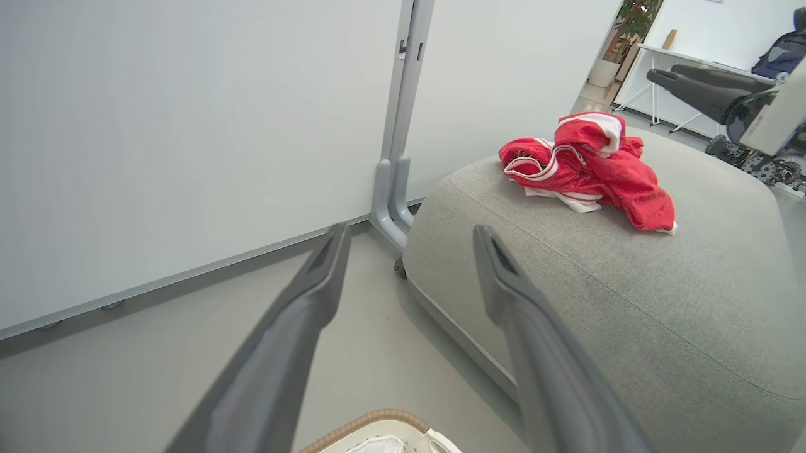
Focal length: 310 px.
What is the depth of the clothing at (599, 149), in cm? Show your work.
Physical size: about 13.8 cm
Opposite edges: (581, 212), (610, 114)
Size in the image = sqrt((610 - 581)^2 + (212 - 114)^2) = 102 px
Distance = focal length * physical size / size in the image = 310 * 13.8 / 102 = 41.9 cm
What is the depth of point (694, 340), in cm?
32.5
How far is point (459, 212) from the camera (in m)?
0.505
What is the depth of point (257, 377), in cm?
6.1
